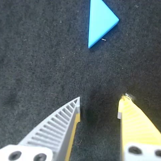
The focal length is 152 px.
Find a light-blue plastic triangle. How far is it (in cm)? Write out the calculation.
Position in the image: (100, 21)
Edges: (89, 23), (115, 25)
Size in pixels = √((115 - 89)² + (25 - 23)²) = 26 px
Real size ≈ 2.3 cm
Distance = focal length · real size / size in pixels = 152 · 2.3 / 26 = 13.4 cm
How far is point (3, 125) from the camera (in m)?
0.142
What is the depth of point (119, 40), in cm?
13.7
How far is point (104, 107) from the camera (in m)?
0.139
